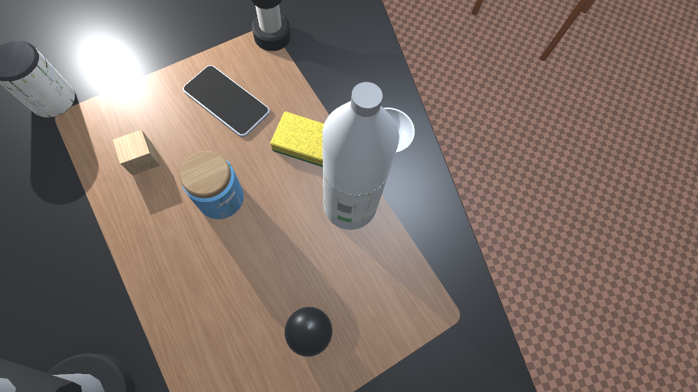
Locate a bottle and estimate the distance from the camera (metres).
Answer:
(357, 157), 0.463 metres

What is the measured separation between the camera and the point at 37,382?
42.1cm

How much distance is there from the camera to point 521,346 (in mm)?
1485

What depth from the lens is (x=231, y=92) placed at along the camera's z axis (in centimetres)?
76.2

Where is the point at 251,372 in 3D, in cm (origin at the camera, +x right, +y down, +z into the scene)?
(-13.8, 24.9, 60.8)

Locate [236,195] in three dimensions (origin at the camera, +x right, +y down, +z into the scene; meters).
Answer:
(-0.170, -0.001, 0.650)

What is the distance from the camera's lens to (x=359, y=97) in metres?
0.415

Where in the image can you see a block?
[136, 152]

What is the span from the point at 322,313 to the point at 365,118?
297mm

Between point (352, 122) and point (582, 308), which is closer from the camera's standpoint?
point (352, 122)

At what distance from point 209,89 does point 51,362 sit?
18.99 inches

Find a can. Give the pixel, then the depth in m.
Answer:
[33, 79], 0.654 m

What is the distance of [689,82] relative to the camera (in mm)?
1933

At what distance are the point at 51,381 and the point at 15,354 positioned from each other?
0.802 feet

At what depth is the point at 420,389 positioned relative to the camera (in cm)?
61.1

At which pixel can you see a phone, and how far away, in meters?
(226,100), 0.755 meters

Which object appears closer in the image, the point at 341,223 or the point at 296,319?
the point at 296,319

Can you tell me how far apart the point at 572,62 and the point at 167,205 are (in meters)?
1.908

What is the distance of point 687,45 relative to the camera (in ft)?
6.592

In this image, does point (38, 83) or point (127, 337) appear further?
point (38, 83)

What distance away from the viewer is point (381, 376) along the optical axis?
2.016ft
